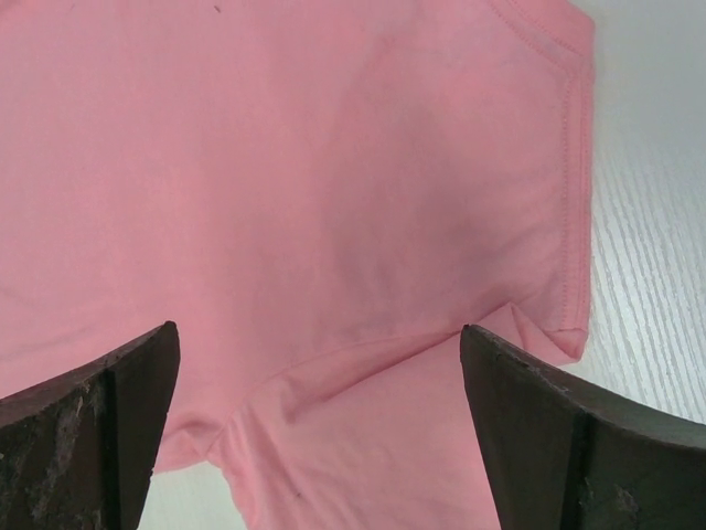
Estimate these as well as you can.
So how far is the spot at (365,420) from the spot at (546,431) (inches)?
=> 6.4
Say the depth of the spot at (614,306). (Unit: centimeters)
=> 20.9
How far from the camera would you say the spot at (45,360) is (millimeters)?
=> 315
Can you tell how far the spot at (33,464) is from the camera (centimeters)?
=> 7.2
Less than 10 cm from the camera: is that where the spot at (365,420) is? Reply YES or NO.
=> NO.
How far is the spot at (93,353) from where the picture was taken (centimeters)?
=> 30.2
